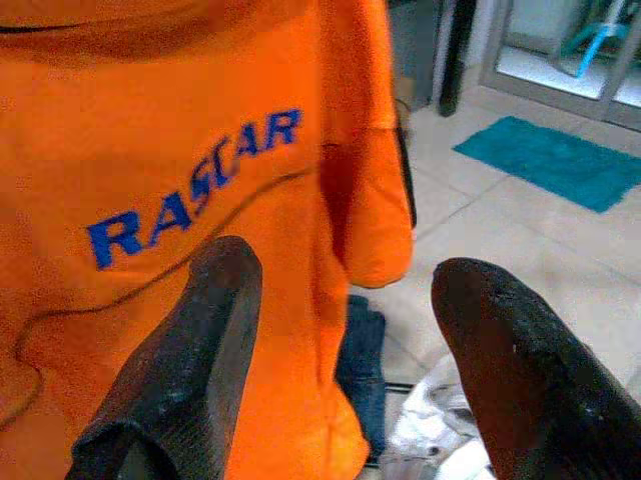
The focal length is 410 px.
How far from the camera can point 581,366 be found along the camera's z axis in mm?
61

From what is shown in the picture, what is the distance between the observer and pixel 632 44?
129.5cm

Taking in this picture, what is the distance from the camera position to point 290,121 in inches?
10.45

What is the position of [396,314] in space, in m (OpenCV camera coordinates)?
(0.175, 0.176, 0.933)

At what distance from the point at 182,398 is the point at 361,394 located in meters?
0.74

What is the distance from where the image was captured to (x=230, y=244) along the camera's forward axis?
0.10m

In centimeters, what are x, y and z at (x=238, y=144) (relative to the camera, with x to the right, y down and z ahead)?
(-5.1, -5.9, 25.2)

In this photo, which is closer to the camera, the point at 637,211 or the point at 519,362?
the point at 519,362

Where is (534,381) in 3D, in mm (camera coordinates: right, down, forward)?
(34, 23, 63)

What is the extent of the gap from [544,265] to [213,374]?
1.11m

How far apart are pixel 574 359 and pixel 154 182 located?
0.681ft

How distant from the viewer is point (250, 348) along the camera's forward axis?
0.09m

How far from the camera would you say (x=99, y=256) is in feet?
0.71

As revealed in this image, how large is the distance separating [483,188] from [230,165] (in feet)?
3.66

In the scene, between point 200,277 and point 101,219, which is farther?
point 101,219

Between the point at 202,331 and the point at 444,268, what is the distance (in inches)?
2.52

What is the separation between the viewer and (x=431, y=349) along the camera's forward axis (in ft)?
2.84

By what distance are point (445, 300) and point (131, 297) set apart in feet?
0.64

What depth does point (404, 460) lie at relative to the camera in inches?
25.91

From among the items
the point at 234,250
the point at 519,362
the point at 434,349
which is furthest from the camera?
the point at 434,349

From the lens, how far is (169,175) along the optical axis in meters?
0.22

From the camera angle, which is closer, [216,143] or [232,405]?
[232,405]

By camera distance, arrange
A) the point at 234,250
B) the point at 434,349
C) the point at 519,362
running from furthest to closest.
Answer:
the point at 434,349, the point at 234,250, the point at 519,362
